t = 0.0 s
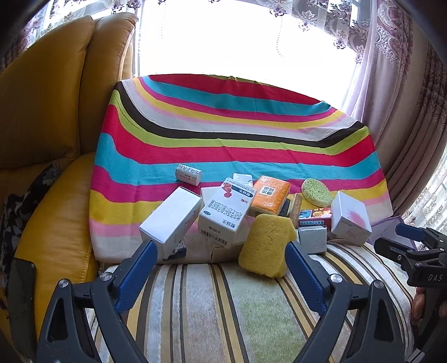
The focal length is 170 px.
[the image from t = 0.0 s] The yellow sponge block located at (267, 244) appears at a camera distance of 0.166 m.
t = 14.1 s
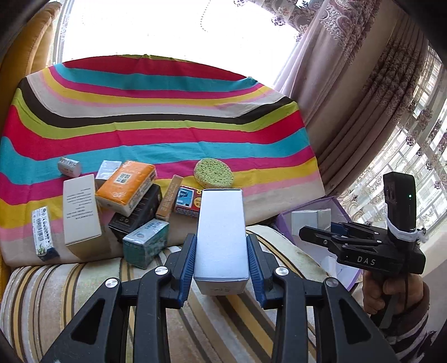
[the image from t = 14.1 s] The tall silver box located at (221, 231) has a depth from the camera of 0.119 m.
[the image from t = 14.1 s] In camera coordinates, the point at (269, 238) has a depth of 0.224 m.
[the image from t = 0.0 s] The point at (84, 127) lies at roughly 0.287 m from the camera.
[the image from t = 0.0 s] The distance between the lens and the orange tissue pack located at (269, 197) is 0.223 m.
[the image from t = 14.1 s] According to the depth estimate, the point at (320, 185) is 0.470 m from the camera.
